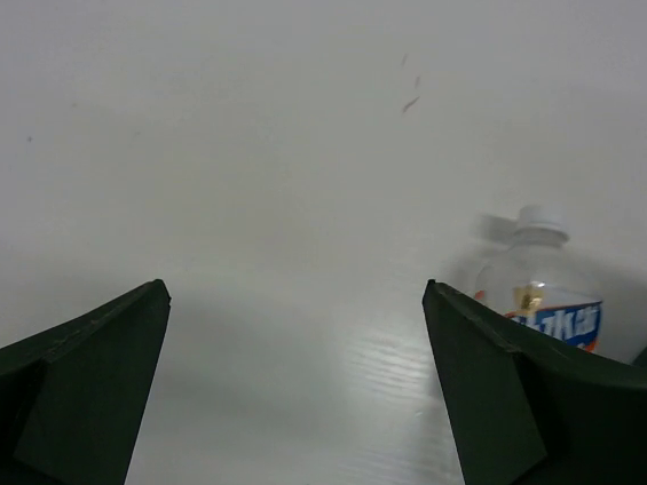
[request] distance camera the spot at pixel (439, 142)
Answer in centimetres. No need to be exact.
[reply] around 34 centimetres
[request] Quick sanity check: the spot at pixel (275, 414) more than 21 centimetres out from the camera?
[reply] yes
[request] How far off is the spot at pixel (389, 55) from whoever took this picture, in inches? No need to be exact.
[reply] around 14 inches
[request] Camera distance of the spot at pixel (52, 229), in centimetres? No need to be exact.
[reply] around 31 centimetres
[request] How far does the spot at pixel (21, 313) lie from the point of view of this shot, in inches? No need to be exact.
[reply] around 12 inches
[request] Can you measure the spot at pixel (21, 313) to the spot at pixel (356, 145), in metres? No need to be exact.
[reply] around 0.26 metres
